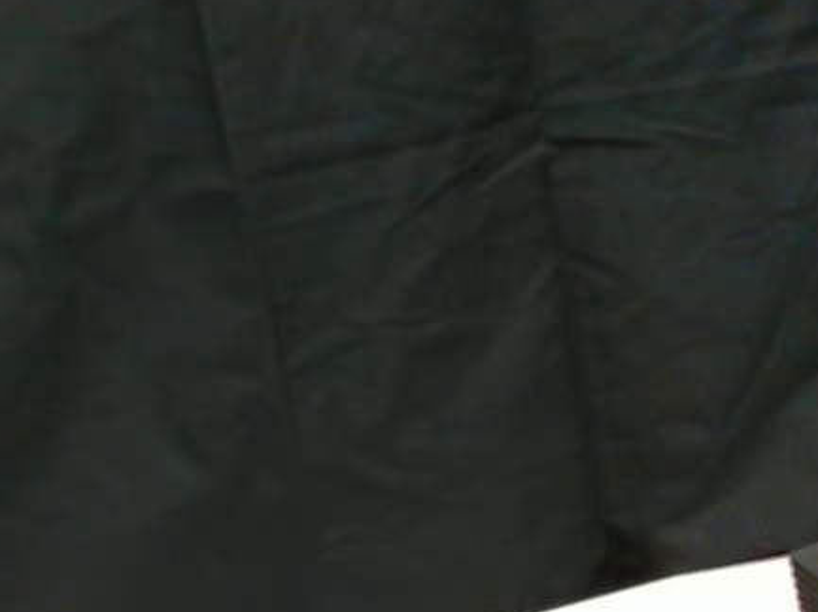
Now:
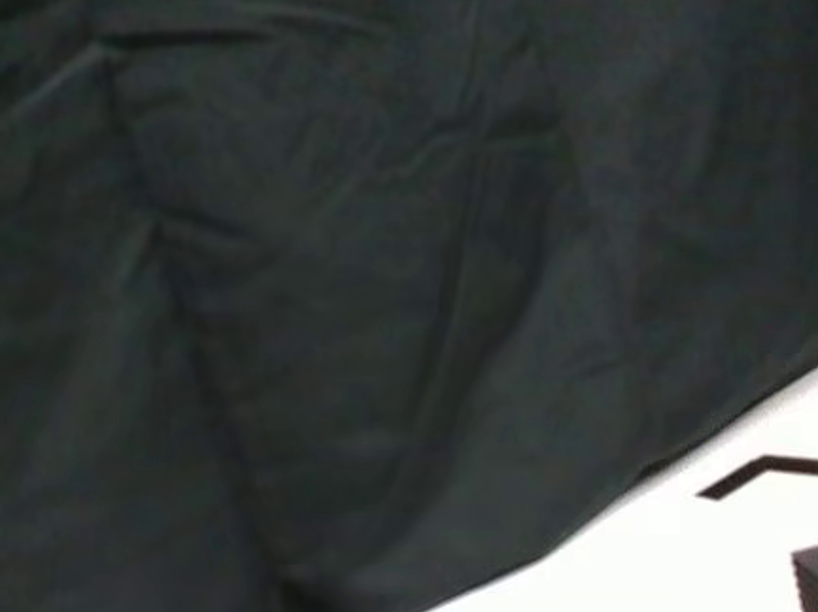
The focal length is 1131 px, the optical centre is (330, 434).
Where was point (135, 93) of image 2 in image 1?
[561, 176]
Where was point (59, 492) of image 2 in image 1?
[467, 426]
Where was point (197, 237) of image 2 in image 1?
[586, 274]
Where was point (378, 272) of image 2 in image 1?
[715, 313]
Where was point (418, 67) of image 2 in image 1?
[770, 171]
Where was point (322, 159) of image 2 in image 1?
[685, 230]
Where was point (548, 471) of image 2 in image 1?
out of view
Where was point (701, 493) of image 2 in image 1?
out of view
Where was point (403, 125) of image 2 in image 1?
[751, 211]
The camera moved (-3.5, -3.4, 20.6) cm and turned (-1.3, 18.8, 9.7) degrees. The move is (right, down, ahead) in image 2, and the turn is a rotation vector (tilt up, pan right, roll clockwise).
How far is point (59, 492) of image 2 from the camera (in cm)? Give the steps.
In image 1: (467, 426)
Lens distortion: small
Corrected for the turn = (467, 426) rotated by (1.3, -18.8, -9.7) degrees = (88, 409)
Disparity in y = 409 - 492 = -83 px
Pixels from centre = 409 - 434 = -25 px
Depth = (focal length × move down - pixels from centre × move ahead) / disparity = (1131 × (-3.4) - (-25) × 20.6) / (-83) = (-3845.4 - (-515)) / (-83) = -3330.4 / (-83) = 40.1 cm
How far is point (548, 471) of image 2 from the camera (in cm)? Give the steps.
In image 1: out of view, so can't triangulate
Estimated depth ≈ 49.0 cm
